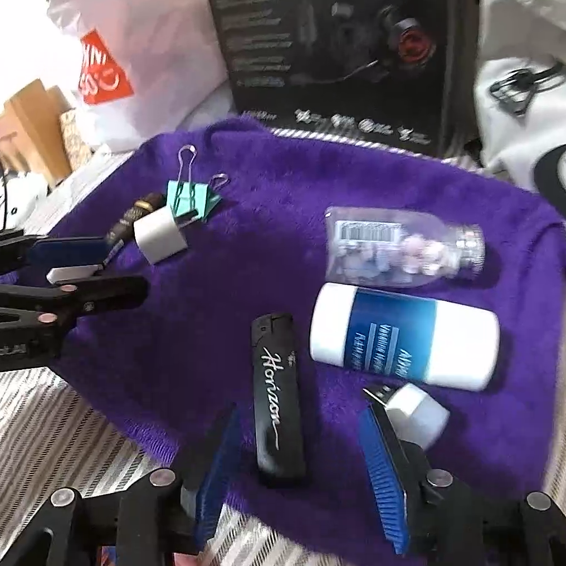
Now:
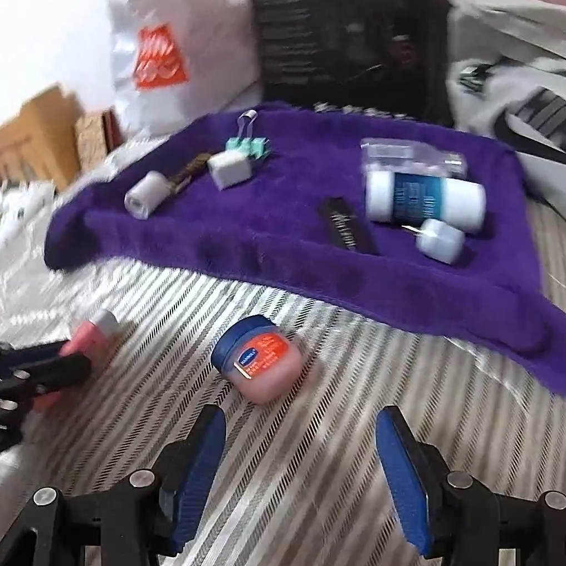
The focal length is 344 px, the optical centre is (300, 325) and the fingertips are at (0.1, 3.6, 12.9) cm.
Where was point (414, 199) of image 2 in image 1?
[380, 354]
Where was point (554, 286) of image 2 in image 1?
[565, 465]
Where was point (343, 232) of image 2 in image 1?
[271, 393]
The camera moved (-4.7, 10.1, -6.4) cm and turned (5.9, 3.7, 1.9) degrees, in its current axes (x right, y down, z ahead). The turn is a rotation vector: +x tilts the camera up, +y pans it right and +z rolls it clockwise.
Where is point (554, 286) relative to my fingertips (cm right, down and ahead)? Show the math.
Same point in image 1: (565, 465)
Lens distortion: too large to triangulate
Depth by eye ≈ 18.1 cm
Right of the camera ≈ 16.7 cm
Down from the camera ≈ -2.6 cm
From the fingertips = (right, down, depth) - fingertips = (16.7, -2.6, 18.1) - (0.1, 3.6, 12.9) = (16.6, -6.2, 5.2) cm
Would the fingertips close on that exact spot? no
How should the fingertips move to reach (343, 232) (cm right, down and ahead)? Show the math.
Same point in image 1: (271, 393)
Lens distortion: small
Corrected for the turn = (271, 393) rotated by (-5.9, -3.7, -1.9) degrees = (250, 433)
Shift in y = 433 - 232 = 201 px
Pixels from centre = 433 - 325 = 108 px
Depth = (focal length * move down - pixels from centre * move ahead) / shift = (344 * 10.1 - 108 * (-6.4)) / 201 = (3474.4 - (-691.2)) / 201 = 4165.6 / 201 = 20.7 cm
Right of the camera ≈ 2.6 cm
Down from the camera ≈ -5.8 cm
From the fingertips = (right, down, depth) - fingertips = (2.6, -5.8, 20.7) - (0.1, 3.6, 12.9) = (2.5, -9.4, 7.8) cm
Would the fingertips close on that exact spot? no
